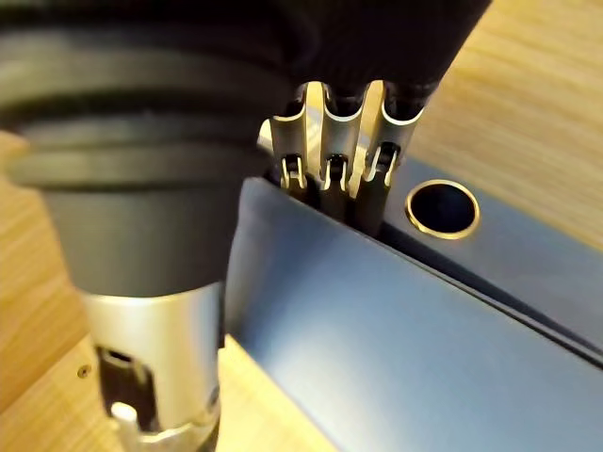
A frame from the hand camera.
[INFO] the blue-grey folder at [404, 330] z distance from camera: 10 cm
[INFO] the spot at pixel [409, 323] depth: 10 cm
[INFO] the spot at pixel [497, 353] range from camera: 9 cm
